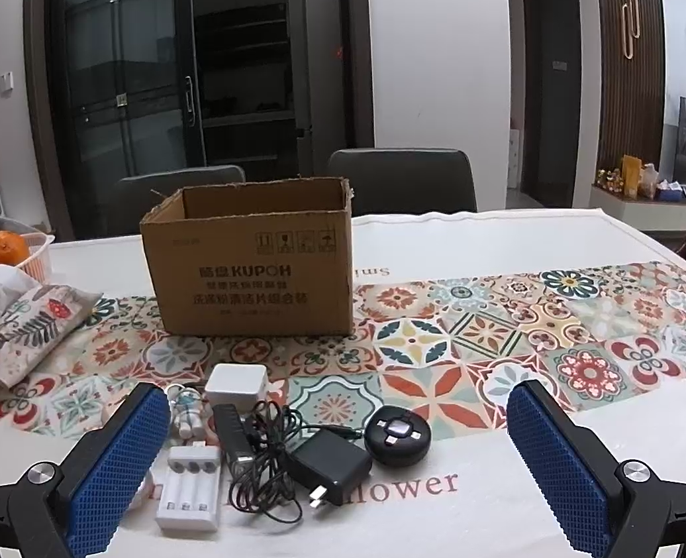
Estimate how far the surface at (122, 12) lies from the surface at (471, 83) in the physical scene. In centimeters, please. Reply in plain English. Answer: Between the surface at (471, 83) and the surface at (122, 12), the distance is 154 cm.
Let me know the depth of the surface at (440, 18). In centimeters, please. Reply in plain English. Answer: The surface at (440, 18) sits 133 cm from the camera.
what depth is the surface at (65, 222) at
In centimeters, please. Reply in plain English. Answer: The surface at (65, 222) appears at a camera distance of 166 cm.
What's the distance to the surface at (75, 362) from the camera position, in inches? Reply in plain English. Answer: The camera sees the surface at (75, 362) at a depth of 17 in.
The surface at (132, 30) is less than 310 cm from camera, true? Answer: yes
